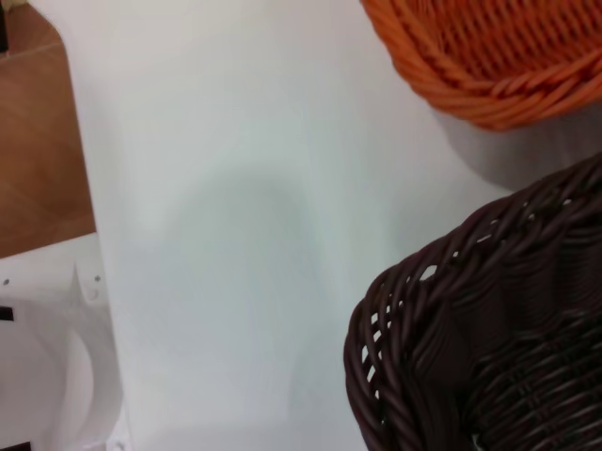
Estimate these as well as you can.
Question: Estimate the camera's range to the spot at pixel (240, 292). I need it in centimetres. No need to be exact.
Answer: 28 cm

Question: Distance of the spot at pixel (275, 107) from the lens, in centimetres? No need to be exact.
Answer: 29 cm

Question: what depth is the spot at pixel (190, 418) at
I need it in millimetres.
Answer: 281 mm

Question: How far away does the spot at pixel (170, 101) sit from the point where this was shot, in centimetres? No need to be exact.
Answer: 30 cm

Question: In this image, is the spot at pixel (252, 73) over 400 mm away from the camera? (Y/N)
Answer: N

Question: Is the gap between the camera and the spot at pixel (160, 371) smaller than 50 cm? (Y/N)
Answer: Y

